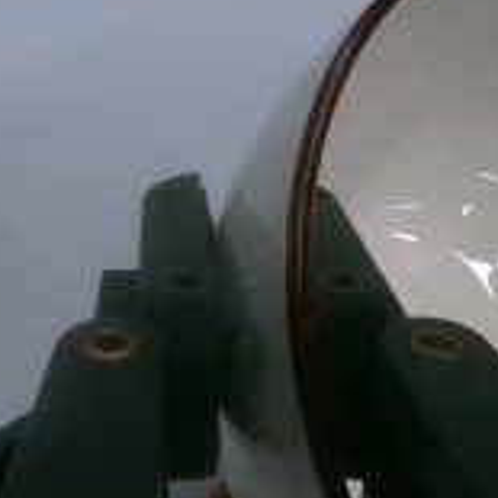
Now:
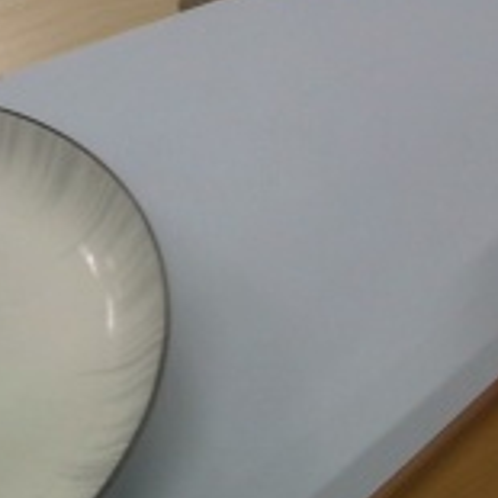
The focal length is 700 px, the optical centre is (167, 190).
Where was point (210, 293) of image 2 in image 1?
out of view
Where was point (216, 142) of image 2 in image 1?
[30, 75]
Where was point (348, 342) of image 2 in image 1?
hidden
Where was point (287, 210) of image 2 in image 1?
[102, 173]
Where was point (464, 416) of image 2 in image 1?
hidden
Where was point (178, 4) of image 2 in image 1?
out of view
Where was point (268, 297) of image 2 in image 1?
[61, 284]
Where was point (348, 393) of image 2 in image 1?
hidden
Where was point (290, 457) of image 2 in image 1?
hidden
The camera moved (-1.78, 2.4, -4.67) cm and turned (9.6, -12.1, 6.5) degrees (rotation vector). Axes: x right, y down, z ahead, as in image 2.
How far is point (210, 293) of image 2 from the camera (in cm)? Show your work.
In image 1: out of view, so can't triangulate
Depth by eye ≈ 23.8 cm
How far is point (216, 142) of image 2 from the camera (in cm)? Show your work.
In image 1: (30, 75)
Lens distortion: small
Without the rotation = (30, 75) rotated by (-9.6, 12.1, -6.5) degrees = (175, 202)
Shift in y = 202 - 142 = 60 px
Pixels from centre = 202 - 190 = 12 px
Depth = (focal length · move down - pixels from centre · move ahead) / shift = (700 · 2.4 - 12 · (-4.67)) / 60 = (1680 - (-56.04)) / 60 = 1736.04 / 60 = 28.9 cm
